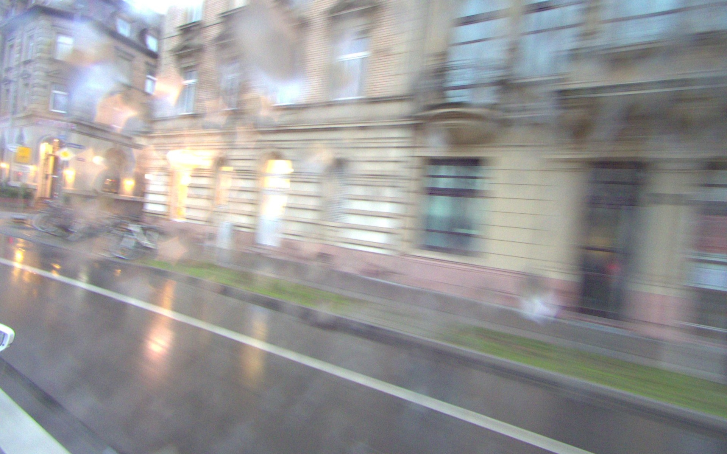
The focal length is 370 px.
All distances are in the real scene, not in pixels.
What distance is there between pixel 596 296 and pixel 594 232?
55.7 inches

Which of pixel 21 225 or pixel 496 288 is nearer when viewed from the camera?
pixel 496 288

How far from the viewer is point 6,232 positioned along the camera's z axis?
12.7 m

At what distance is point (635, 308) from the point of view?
8.09m

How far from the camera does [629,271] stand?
8.18 metres

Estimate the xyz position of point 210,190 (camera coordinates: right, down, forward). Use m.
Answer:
(-6.46, -1.86, 15.60)

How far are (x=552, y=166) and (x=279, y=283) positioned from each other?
6.88 metres

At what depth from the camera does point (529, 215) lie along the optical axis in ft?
29.0

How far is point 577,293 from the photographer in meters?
8.67

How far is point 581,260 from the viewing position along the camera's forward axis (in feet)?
28.3

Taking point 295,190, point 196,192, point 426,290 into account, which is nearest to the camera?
point 426,290

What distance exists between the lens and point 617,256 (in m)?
8.32

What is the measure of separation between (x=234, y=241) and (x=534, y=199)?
35.1 feet

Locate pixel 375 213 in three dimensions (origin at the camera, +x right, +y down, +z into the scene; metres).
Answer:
(0.30, -0.69, 11.24)

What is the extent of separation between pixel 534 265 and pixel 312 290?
205 inches

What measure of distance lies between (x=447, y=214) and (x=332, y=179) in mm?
4206

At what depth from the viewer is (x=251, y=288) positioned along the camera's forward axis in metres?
8.13

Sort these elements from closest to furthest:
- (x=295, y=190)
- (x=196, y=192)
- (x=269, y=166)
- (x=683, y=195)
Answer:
1. (x=683, y=195)
2. (x=295, y=190)
3. (x=269, y=166)
4. (x=196, y=192)

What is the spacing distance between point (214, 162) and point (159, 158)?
13.0ft

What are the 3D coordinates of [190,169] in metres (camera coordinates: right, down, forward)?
(-7.58, -2.84, 16.23)

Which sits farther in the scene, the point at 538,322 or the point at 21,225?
the point at 21,225

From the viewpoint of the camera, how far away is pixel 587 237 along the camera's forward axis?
862 centimetres

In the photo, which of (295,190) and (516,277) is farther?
(295,190)
